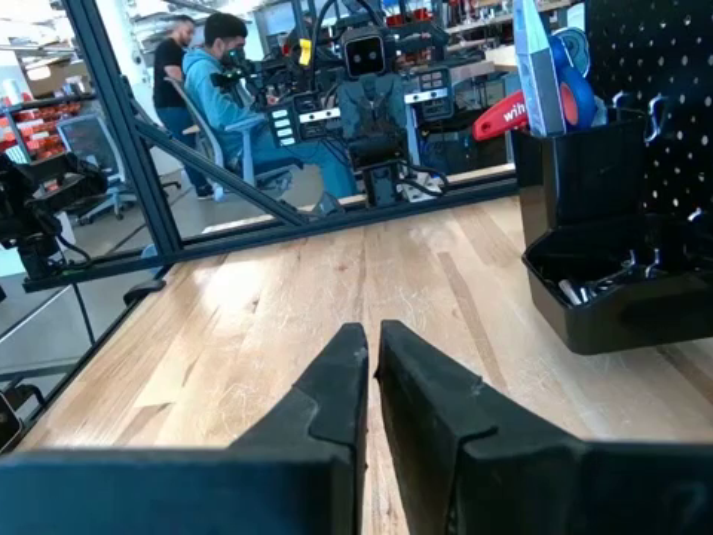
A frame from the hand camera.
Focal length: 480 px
The spot at pixel x=643, y=95 is at a depth of forty-one centimetres.
The actual distance between the spot at pixel x=675, y=76 and the spot at pixel x=125, y=424 is close to fifty centimetres.
Relative to the camera, the spot at pixel x=538, y=168 sits at a depth of forty-one centimetres.
Between the spot at pixel x=125, y=424 and the spot at pixel x=447, y=376, the one lying at greater depth is the spot at pixel x=125, y=424.
By my estimate, the spot at pixel x=186, y=364 is forty-four centimetres from the camera.
The camera sees the spot at pixel x=675, y=76 at a depth of thirty-seven centimetres.
The estimated depth of the spot at pixel x=456, y=422 from the camera is six centimetres.
